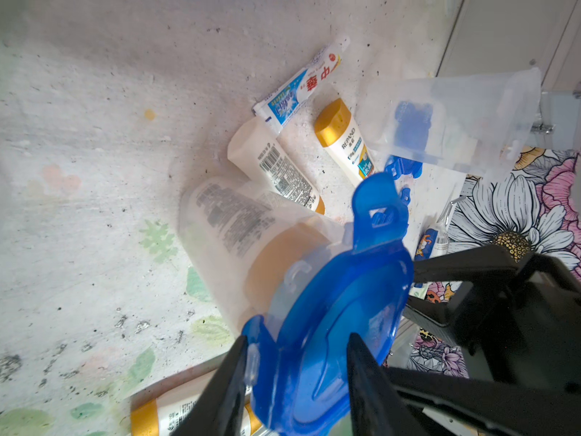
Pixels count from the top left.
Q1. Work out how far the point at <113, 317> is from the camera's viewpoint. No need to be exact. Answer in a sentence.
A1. Judging by eye, the point at <113, 317> is 0.18 m from the camera.

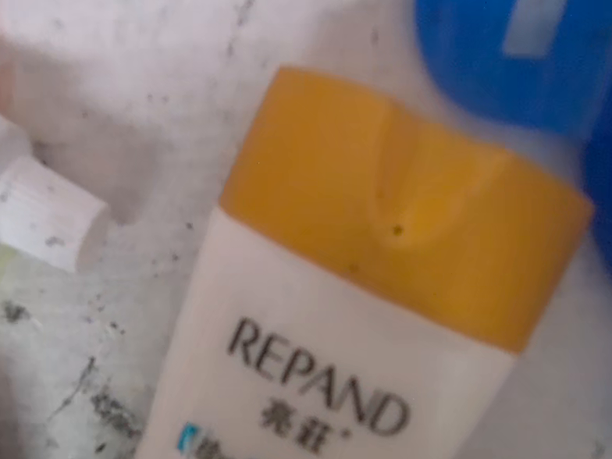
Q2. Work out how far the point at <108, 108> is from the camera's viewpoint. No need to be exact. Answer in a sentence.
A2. Judging by eye, the point at <108, 108> is 0.08 m from the camera.

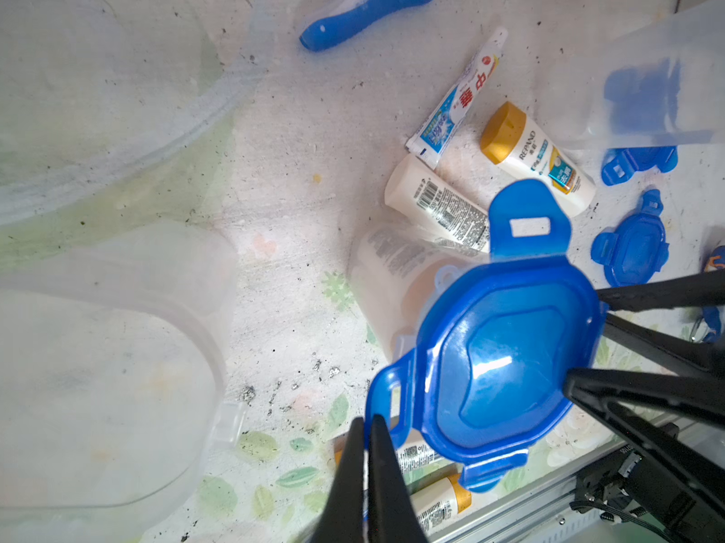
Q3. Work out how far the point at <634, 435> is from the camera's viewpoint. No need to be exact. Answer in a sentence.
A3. Judging by eye, the point at <634, 435> is 0.13 m from the camera.

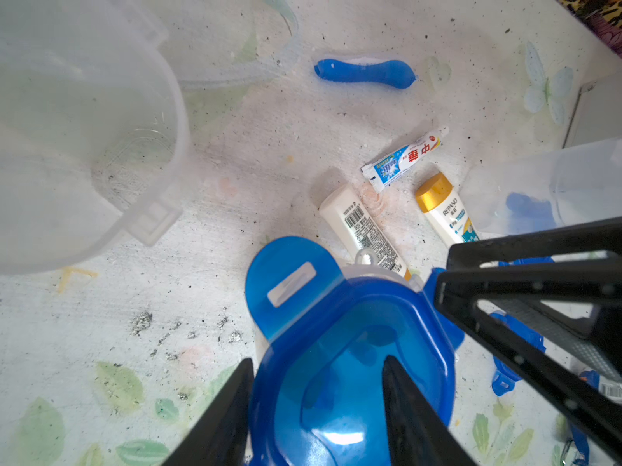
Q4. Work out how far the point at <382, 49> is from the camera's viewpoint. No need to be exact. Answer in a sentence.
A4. Judging by eye, the point at <382, 49> is 0.25 m from the camera.

